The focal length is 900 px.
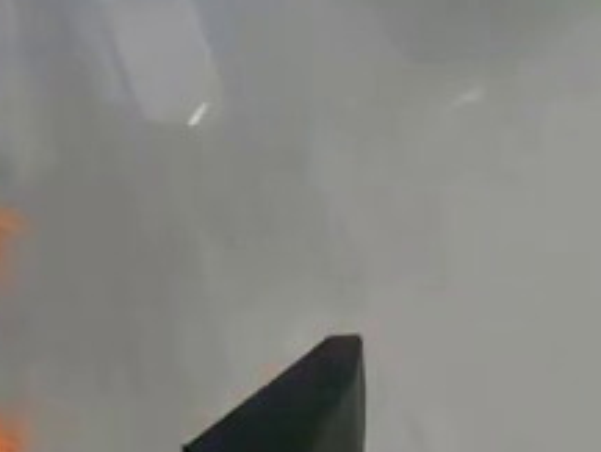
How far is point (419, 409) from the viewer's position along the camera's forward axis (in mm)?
270

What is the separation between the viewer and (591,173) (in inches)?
11.57

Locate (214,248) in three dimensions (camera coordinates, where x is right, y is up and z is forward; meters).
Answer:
(-0.027, -0.007, 0.313)

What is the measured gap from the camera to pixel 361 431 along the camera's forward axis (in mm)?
100

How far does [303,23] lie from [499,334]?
0.148 meters

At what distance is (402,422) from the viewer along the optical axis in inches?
10.59

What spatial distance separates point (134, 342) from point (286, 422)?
22.7 cm

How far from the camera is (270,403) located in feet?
0.286

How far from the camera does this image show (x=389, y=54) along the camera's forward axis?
0.336 meters

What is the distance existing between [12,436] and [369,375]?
4.46 inches

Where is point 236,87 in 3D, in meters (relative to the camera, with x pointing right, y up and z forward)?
(-0.022, 0.051, 0.344)

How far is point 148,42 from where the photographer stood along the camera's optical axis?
1.196 feet

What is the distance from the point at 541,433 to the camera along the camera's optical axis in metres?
0.257

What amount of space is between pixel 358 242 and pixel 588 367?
85 mm

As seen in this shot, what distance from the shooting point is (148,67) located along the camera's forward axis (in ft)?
1.175

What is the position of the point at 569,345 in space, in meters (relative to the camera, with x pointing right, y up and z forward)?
(0.082, -0.036, 0.268)
